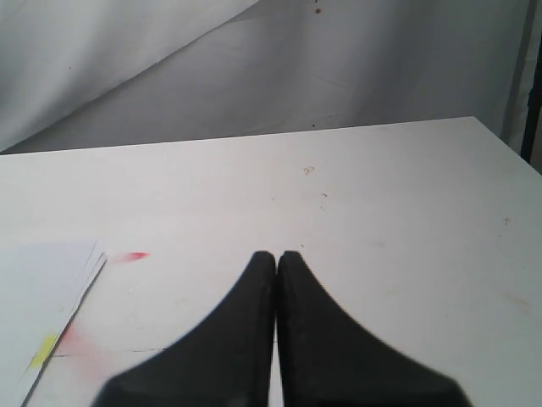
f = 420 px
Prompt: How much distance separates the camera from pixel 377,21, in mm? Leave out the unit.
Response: 862

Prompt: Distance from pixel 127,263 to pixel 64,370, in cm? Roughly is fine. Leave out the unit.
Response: 12

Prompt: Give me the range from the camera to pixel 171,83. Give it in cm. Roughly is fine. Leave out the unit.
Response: 91

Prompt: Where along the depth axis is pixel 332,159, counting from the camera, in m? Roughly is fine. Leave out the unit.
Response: 0.59

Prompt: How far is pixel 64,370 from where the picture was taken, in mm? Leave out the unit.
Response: 325

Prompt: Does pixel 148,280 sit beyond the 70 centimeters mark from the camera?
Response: nope

